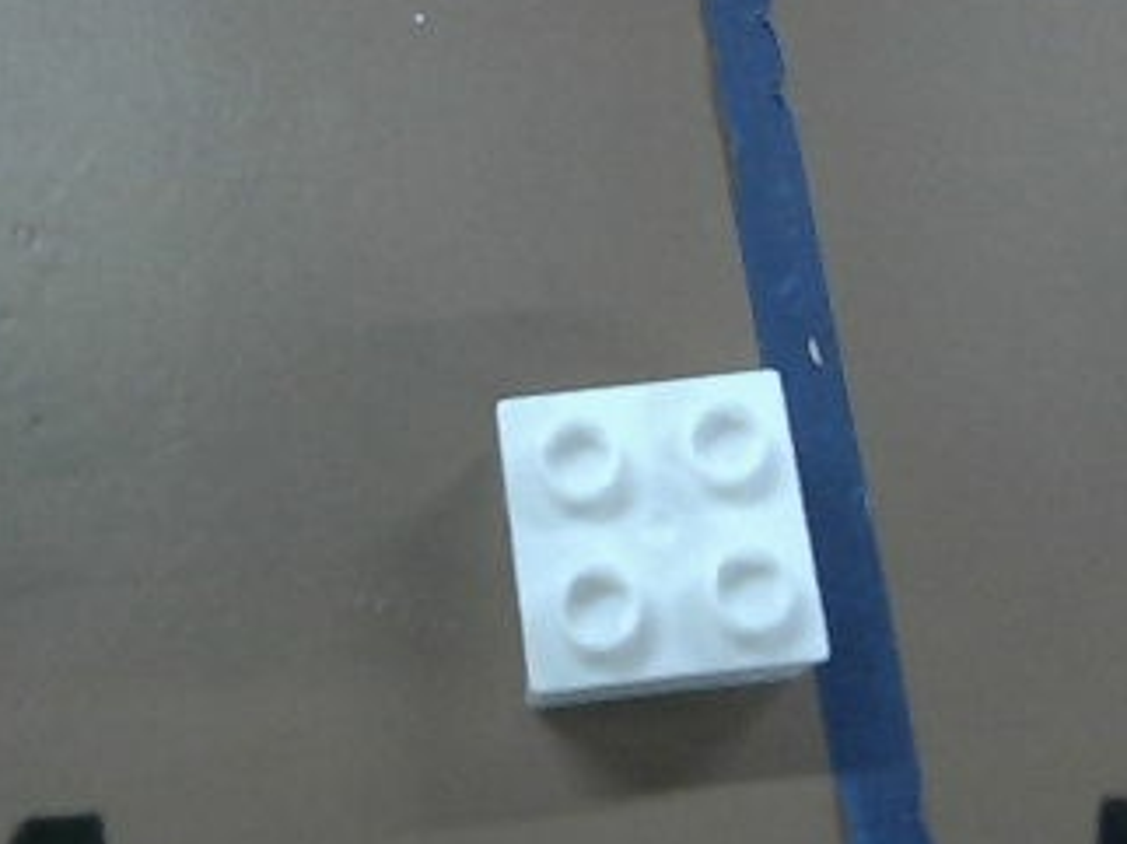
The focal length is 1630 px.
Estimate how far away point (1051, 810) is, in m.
0.184
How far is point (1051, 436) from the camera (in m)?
0.199
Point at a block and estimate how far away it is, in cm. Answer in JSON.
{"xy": [663, 569], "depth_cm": 17.3}
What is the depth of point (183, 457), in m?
0.198
